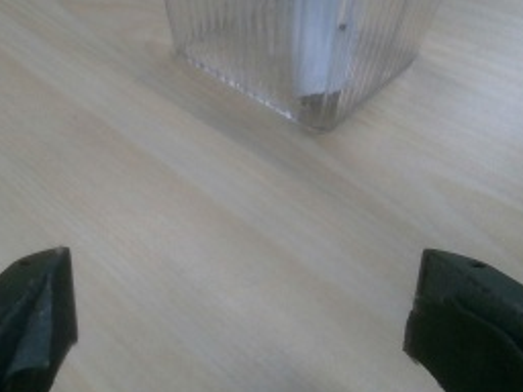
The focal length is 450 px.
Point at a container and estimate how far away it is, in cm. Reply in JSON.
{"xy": [309, 52], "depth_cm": 16.7}
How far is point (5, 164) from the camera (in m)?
0.20
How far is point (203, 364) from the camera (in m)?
0.15
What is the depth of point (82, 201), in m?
0.19
